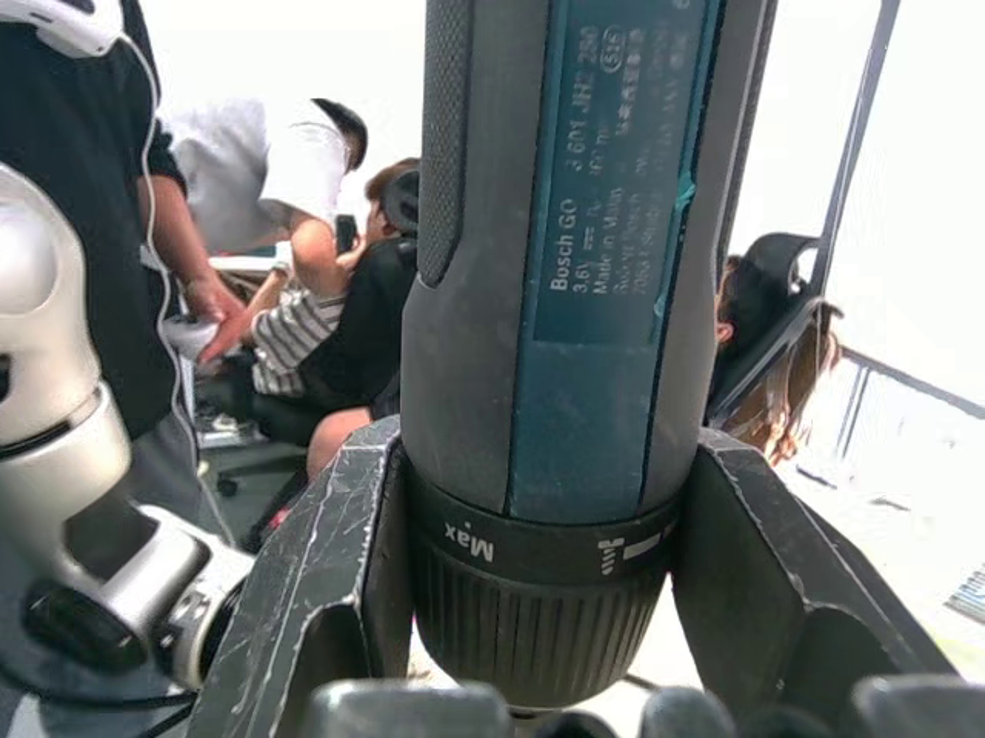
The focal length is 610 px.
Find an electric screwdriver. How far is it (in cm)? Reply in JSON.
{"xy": [556, 375], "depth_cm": 6.3}
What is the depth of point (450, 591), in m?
0.078
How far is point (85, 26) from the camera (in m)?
0.514
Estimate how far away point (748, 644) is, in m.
0.066
